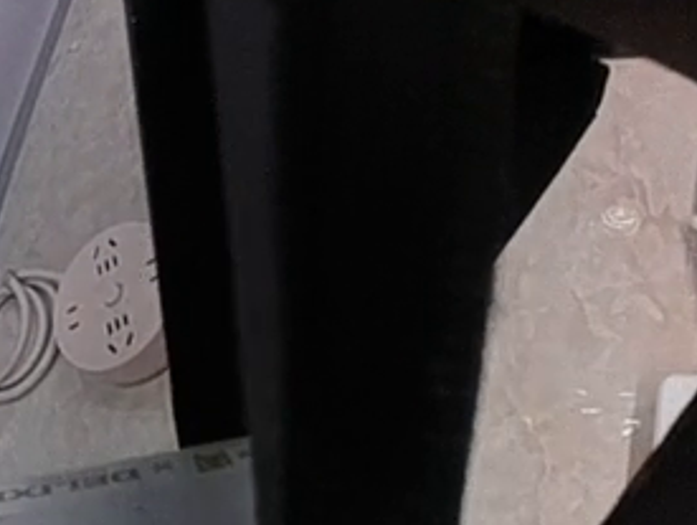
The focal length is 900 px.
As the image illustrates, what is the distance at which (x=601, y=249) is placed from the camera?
1.460ft

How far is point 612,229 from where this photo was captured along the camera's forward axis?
448mm

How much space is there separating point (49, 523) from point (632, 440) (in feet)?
1.188

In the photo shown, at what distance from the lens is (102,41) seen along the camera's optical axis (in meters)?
0.708

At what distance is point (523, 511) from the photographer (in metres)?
0.408

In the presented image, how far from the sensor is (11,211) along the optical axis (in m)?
0.671

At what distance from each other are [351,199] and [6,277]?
0.633 metres

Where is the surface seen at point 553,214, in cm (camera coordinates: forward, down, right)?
(46.6, -2.6, 10.8)

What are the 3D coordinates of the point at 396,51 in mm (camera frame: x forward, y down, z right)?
(37, -9, 2)

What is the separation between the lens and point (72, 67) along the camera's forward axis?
0.712m

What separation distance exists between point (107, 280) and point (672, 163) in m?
0.342

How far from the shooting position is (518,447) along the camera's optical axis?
1.385 feet

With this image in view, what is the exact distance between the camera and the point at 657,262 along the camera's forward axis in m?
0.429

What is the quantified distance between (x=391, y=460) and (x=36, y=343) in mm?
593

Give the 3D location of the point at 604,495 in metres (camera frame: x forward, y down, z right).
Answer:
(0.395, 0.104, 0.120)

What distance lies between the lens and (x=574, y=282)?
44.4 centimetres

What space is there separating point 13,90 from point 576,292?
535 millimetres
